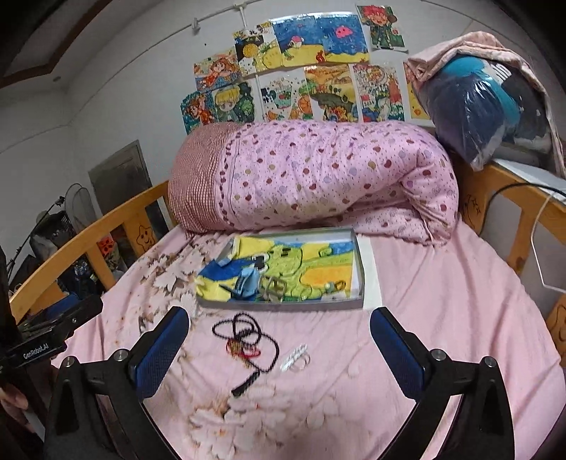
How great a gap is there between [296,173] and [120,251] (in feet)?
7.443

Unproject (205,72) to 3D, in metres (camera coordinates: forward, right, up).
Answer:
(0.973, -0.460, 1.079)

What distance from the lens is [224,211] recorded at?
2.123 ft

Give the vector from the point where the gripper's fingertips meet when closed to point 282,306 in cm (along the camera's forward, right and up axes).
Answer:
(26.6, 0.5, -7.5)

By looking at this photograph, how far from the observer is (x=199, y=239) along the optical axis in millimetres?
745

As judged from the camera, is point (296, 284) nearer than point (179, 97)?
Yes

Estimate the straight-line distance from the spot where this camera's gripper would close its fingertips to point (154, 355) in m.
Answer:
0.080

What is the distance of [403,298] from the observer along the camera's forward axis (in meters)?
0.348

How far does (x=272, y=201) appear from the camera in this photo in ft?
1.892

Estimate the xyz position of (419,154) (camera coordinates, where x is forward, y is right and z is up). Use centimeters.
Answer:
(38.7, 31.7, 20.9)

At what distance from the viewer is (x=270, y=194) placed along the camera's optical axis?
0.571 m

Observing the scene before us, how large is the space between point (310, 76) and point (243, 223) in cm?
94.8

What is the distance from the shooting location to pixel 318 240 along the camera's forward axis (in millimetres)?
580

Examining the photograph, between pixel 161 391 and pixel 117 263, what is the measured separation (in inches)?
86.40

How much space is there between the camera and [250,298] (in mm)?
450

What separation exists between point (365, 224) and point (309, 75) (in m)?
0.959

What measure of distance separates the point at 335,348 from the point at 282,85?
1263 millimetres

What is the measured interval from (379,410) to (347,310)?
0.650 ft

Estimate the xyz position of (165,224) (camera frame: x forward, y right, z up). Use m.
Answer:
(1.694, -0.981, 0.192)

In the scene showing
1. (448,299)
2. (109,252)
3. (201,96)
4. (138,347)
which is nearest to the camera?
(138,347)

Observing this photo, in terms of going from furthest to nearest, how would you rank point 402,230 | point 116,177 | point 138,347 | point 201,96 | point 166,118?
point 116,177 > point 166,118 > point 201,96 > point 402,230 > point 138,347

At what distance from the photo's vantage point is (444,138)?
1.302 feet

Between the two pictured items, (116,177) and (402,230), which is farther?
(116,177)

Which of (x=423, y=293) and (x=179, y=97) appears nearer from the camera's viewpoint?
(x=423, y=293)

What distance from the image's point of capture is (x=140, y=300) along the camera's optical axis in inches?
19.30

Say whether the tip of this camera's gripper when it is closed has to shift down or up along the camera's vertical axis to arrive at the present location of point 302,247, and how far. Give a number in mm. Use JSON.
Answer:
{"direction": "up", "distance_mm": 33}

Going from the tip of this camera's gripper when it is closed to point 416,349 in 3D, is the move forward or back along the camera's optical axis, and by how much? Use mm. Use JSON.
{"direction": "back", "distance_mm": 64}
